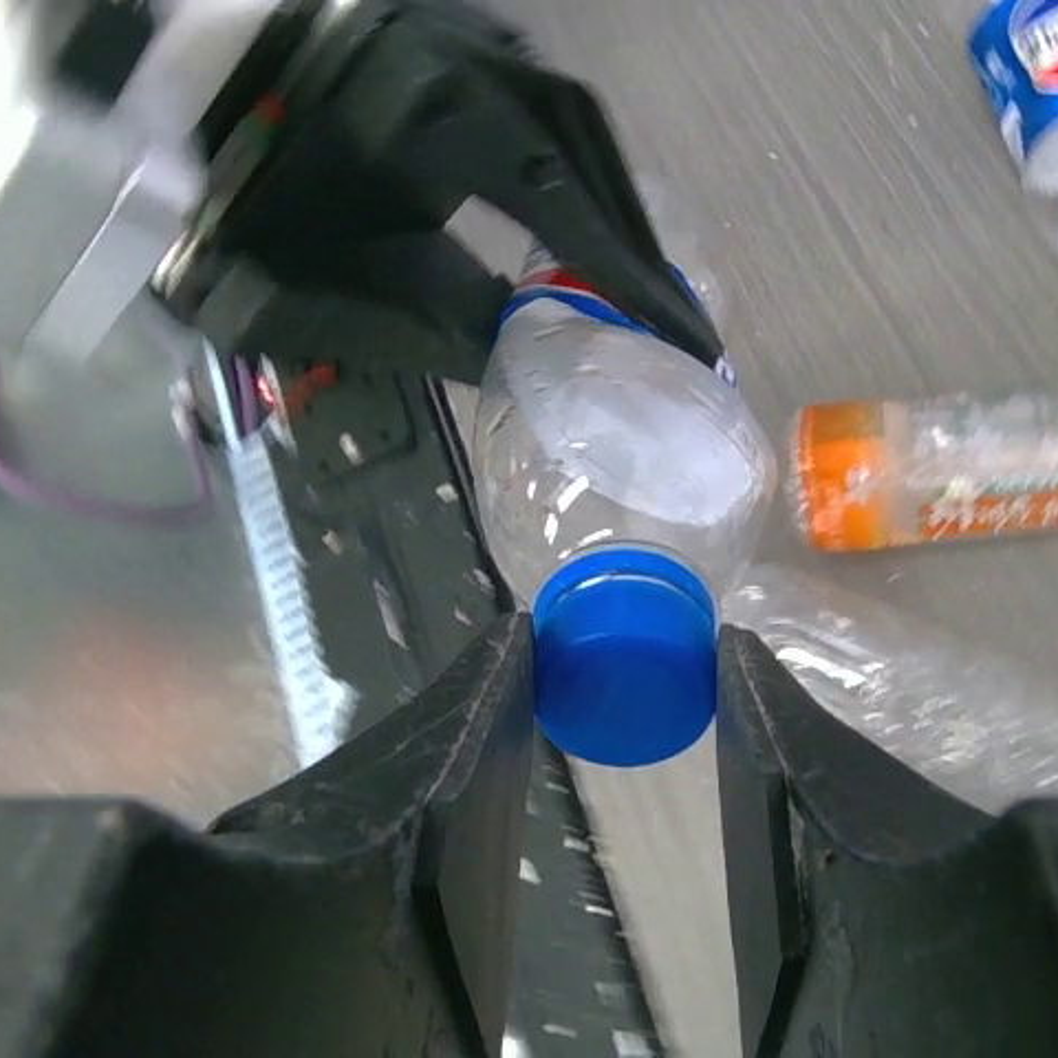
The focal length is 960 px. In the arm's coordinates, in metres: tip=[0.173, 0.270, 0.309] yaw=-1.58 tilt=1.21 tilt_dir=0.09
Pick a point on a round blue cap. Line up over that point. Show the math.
Round blue cap: at (622, 605)
Spot straight below the gripper: (624, 639)
Gap right in the picture ≈ 0.003 m
Gap up in the picture ≈ 0.003 m
Picture right, in the arm's axes = (cos(yaw), sin(yaw)) = (cos(-1.58), sin(-1.58)) = (-0.009, -1.000)
Picture up, in the arm's axes = (-sin(yaw), cos(yaw)) = (1.000, -0.009)
Move = gap right × picture right + gap up × picture up = 0.003 × (-0.009, -1.000) + 0.003 × (1.000, -0.009) = (0.003, -0.003) m
New position = tip + move = (0.173, 0.270) + (0.003, -0.003) = (0.176, 0.267) m
Length of the move = √(0.003² + (-0.003)²) = 0.004 m
Lined up to begin with (within 0.02 m)? 0.004 < 0.02, so yes
